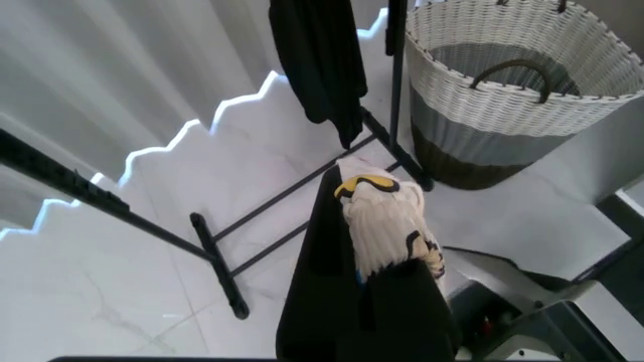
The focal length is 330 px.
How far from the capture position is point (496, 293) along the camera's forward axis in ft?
2.208

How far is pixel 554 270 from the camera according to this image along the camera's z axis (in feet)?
2.983

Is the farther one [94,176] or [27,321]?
[94,176]

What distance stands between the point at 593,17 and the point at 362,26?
0.871 meters

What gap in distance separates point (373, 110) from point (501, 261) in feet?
2.340

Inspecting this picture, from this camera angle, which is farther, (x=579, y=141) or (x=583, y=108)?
(x=579, y=141)

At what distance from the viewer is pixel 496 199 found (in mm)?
1019

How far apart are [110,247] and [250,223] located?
49.6cm

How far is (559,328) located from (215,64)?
47.80 inches

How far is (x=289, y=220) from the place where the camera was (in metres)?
1.078

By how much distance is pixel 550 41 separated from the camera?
2.693 feet

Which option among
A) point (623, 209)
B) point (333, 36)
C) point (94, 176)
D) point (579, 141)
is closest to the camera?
point (333, 36)

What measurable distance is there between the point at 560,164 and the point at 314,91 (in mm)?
890

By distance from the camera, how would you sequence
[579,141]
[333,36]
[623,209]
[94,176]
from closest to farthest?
[333,36] < [623,209] < [579,141] < [94,176]

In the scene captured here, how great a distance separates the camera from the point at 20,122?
0.982 metres

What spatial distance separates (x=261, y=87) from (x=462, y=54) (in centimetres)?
75.7

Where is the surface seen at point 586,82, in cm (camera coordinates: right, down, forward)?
(64.3, -23.9, 77.6)

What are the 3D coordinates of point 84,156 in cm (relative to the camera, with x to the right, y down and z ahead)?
(-84.1, -9.4, 116.9)

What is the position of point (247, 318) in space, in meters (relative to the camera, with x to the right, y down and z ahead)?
(-0.209, 0.398, 0.958)

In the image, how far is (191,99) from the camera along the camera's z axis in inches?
48.76

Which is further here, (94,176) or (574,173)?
(94,176)

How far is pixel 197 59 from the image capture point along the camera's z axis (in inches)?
45.60

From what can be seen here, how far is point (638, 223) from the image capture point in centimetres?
87.2
